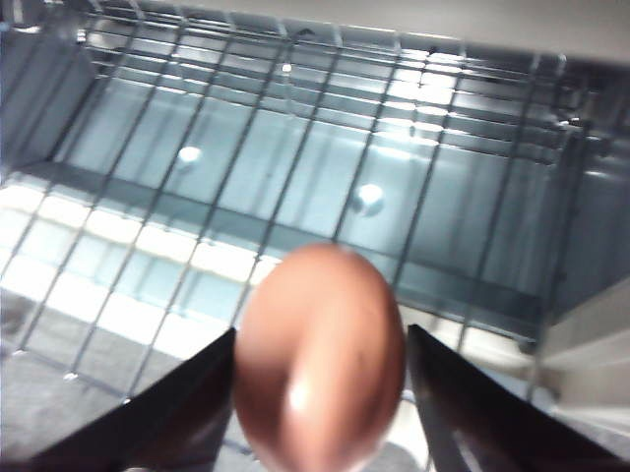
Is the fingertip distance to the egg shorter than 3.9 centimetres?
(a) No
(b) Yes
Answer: b
